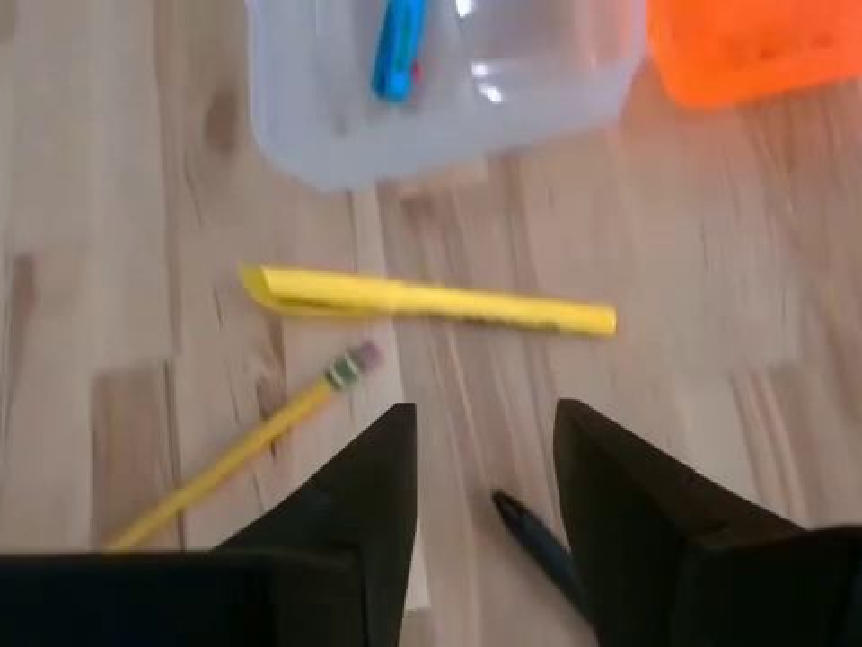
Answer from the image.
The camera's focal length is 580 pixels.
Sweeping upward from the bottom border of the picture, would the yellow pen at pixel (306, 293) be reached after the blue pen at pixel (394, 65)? No.
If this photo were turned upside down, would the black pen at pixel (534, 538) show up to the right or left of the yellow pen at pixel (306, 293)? Left.
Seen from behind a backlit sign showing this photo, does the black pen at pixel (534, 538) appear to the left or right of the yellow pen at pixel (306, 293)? Left.
